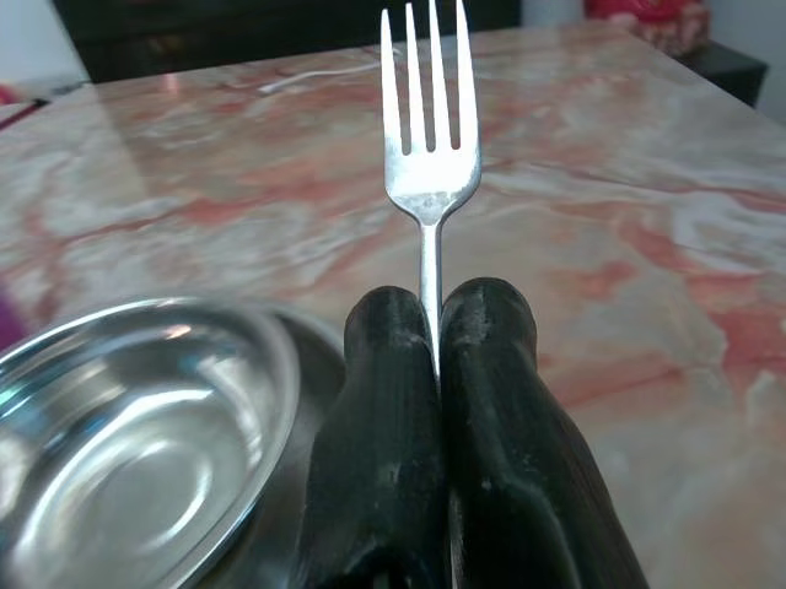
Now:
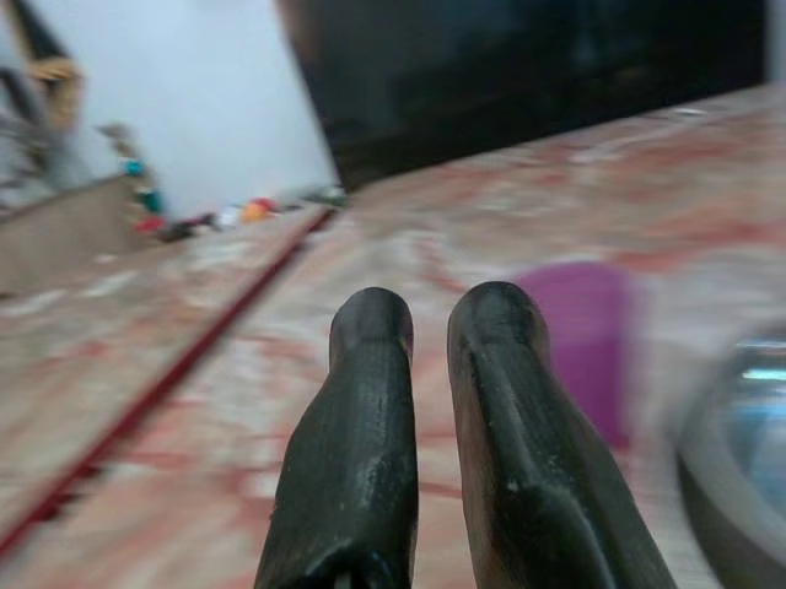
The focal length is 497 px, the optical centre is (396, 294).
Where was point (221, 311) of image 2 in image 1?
out of view
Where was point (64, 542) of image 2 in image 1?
out of view
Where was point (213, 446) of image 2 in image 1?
out of view
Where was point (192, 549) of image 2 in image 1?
out of view
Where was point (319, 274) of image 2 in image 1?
out of view
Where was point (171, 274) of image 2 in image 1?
out of view
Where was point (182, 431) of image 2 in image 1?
out of view
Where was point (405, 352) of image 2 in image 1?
on the gripper
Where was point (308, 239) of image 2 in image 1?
out of view
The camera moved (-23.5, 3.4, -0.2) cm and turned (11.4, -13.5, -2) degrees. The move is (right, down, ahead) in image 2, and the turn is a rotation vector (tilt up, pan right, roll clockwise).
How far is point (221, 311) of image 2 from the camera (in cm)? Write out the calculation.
Same point in image 1: out of view, so can't triangulate
Depth by eye ≈ 58.0 cm
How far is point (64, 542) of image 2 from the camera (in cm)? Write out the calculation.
Same point in image 1: out of view, so can't triangulate
Depth by eye ≈ 30.2 cm
